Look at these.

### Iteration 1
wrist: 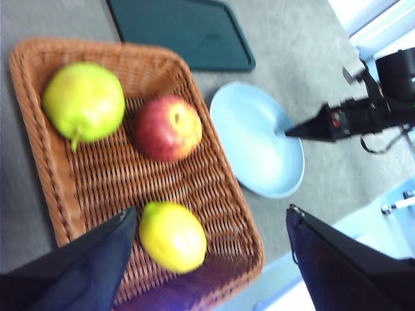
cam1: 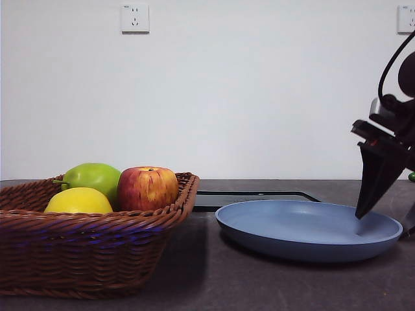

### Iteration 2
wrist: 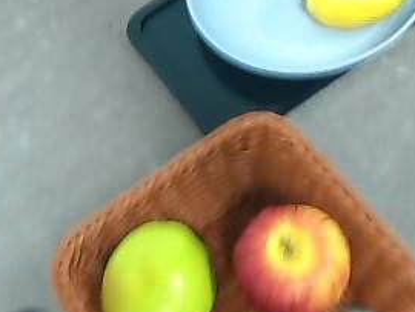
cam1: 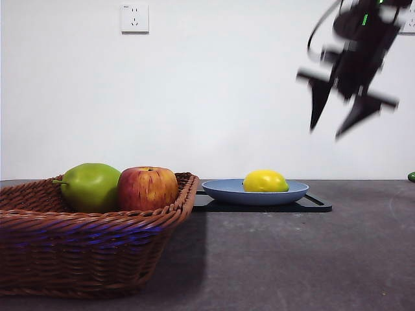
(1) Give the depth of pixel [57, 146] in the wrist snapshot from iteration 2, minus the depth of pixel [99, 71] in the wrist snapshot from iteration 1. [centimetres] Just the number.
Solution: 30
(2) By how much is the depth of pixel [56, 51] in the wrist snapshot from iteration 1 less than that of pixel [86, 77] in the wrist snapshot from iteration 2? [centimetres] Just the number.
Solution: 33
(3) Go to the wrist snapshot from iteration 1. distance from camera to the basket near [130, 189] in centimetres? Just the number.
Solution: 33
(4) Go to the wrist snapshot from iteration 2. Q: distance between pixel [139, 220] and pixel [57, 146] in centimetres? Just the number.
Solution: 14
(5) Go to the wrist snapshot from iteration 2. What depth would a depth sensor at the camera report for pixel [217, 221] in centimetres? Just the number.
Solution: 52
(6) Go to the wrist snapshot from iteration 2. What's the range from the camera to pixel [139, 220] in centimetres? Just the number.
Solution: 49
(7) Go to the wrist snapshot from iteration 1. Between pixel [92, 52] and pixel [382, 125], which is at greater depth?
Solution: pixel [382, 125]
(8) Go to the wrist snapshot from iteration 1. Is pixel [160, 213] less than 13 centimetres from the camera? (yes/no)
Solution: no
